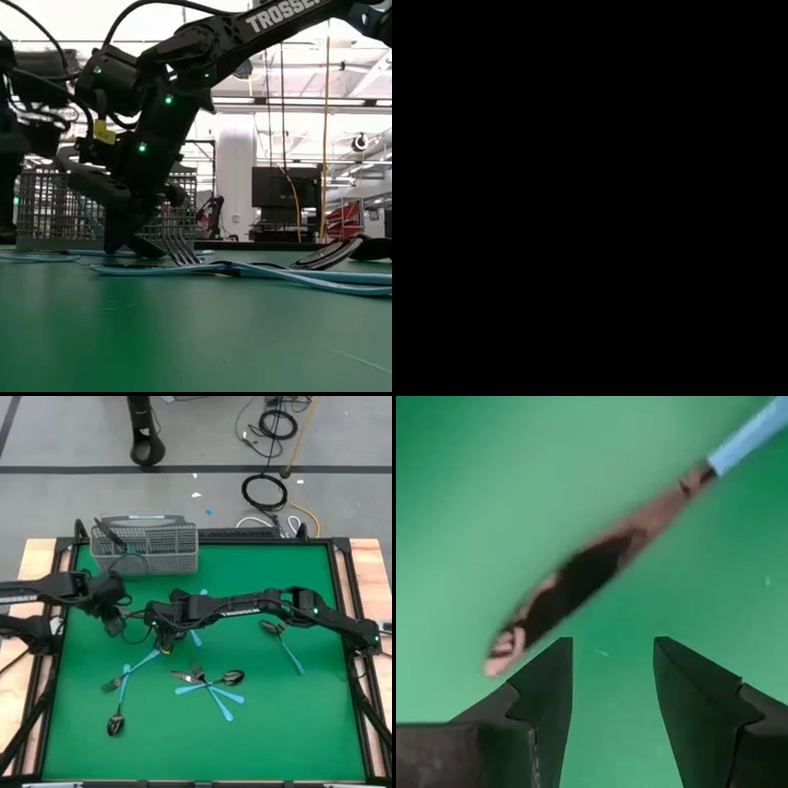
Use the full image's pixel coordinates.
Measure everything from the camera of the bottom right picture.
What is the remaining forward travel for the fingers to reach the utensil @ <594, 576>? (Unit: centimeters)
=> around 4.6cm
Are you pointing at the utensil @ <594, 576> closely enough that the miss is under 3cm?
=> yes
